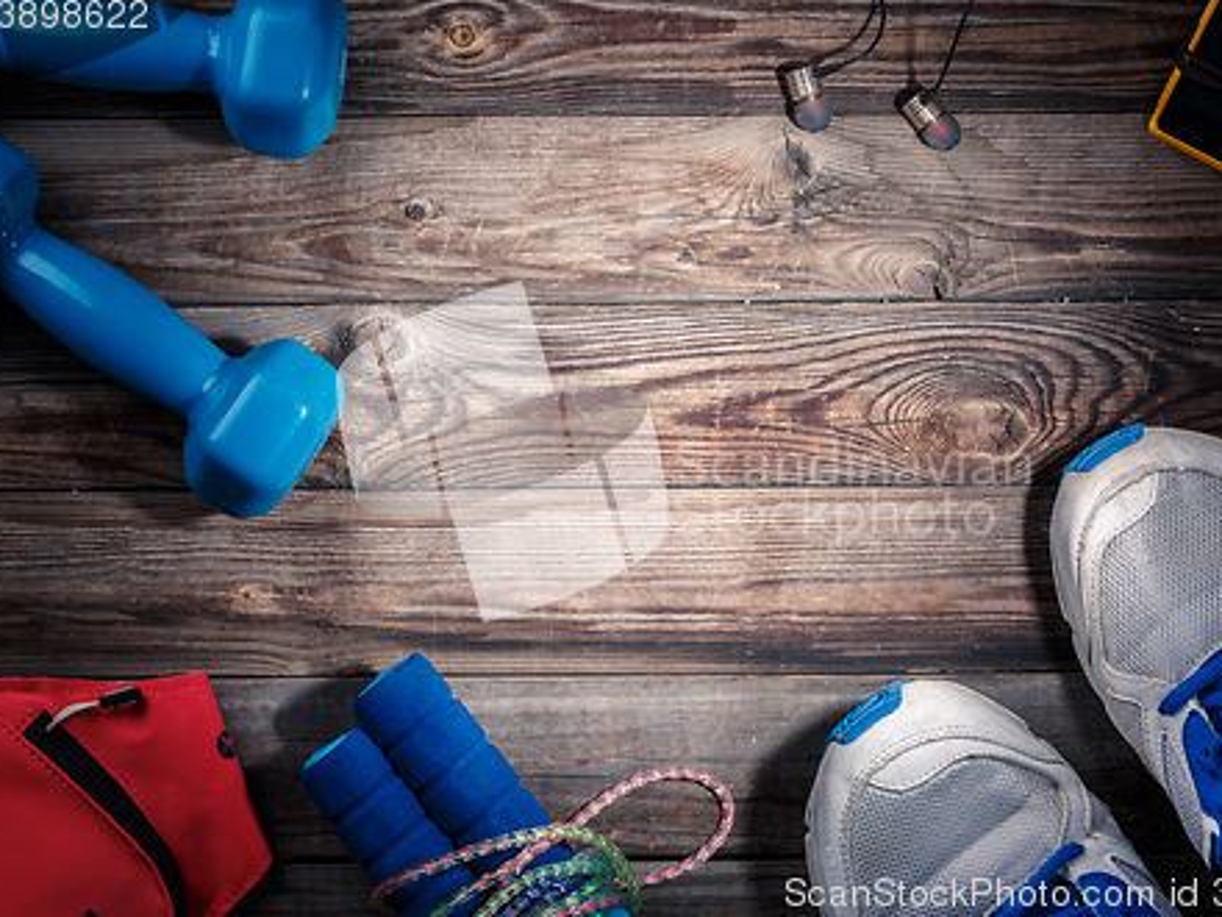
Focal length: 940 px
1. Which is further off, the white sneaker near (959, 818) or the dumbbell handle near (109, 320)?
white sneaker
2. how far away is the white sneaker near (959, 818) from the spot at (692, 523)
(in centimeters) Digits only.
16.2
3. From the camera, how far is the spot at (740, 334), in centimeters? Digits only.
38.8
